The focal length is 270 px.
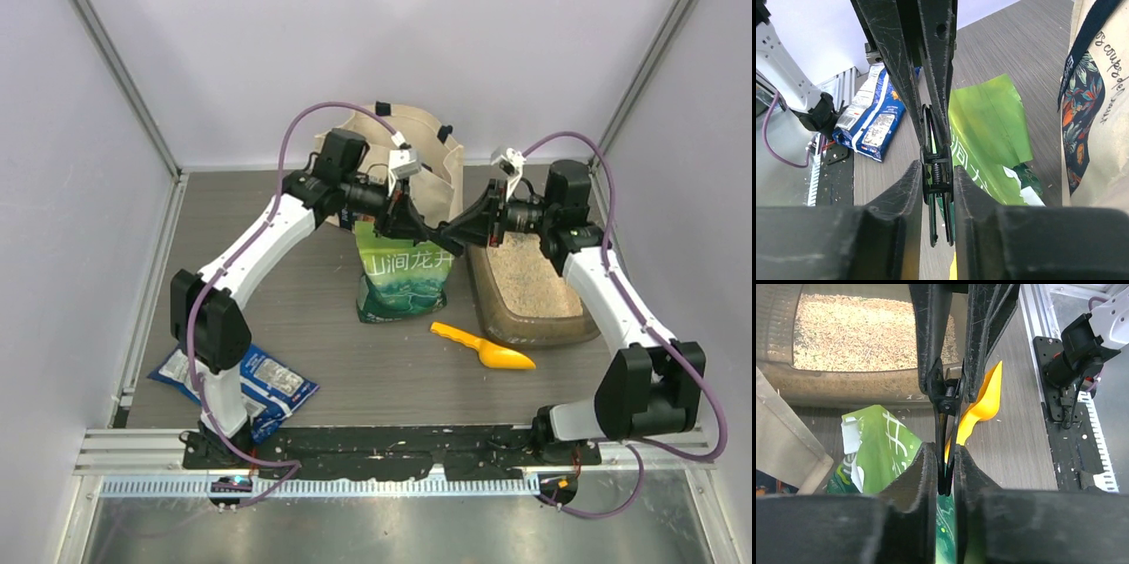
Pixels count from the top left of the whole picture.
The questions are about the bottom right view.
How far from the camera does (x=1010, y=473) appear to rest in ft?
1.469

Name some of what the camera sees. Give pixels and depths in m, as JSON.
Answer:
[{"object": "black spring clip", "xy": [949, 392], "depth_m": 0.144}, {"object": "litter box", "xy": [770, 317], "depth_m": 0.365}]

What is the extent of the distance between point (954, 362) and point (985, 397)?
0.373ft

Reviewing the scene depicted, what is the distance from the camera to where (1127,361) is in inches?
24.58

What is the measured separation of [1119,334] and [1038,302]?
29.4 cm

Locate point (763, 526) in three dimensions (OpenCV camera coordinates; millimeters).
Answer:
(-21, 12, 32)

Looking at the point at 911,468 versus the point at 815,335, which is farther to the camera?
the point at 815,335

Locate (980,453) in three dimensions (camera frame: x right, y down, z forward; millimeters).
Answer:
(65, 49, 449)

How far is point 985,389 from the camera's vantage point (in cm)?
42.8

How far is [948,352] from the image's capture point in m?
0.501

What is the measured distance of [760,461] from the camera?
0.228m

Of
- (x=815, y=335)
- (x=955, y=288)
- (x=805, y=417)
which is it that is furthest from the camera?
(x=815, y=335)

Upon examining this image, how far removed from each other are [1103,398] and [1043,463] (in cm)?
22.9

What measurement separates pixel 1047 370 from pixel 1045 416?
9.7cm

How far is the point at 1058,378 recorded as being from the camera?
1.649 feet

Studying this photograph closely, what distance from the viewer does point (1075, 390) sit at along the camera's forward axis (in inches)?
21.17

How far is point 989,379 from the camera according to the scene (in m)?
0.433

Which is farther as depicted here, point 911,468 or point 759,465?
point 759,465
